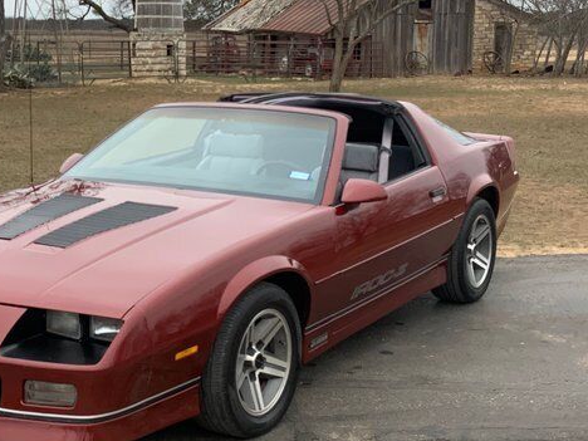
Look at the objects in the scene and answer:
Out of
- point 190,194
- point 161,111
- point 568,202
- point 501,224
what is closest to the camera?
point 190,194

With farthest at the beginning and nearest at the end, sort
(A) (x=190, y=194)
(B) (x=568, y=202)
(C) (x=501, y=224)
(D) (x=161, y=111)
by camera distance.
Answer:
(B) (x=568, y=202) > (C) (x=501, y=224) > (D) (x=161, y=111) > (A) (x=190, y=194)

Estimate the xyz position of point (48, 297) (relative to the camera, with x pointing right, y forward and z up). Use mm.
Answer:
(-848, 3384, -265)

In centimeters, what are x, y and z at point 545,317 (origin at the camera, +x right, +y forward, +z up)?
(144, 588, -55)

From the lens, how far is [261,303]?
385 cm

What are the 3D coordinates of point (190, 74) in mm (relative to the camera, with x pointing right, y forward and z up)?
(-4356, 41413, 6119)

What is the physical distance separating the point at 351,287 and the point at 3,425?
71.5 inches

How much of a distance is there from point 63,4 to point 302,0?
3418 cm

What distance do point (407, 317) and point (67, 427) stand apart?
2904 mm

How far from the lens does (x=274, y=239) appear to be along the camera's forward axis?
4017mm

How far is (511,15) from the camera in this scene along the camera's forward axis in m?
45.2

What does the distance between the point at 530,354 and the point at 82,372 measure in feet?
8.88

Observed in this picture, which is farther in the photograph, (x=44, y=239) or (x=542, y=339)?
(x=542, y=339)

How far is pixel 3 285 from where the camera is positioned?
3464 millimetres

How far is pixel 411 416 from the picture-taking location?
426 cm

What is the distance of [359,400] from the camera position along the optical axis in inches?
175

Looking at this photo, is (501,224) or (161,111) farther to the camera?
(501,224)

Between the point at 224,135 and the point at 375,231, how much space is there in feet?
3.11

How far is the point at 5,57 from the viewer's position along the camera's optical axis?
3365 cm

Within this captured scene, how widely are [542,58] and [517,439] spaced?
193 ft

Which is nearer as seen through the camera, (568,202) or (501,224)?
(501,224)

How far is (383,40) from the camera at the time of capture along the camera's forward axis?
40.3m

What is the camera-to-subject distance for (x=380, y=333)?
215 inches
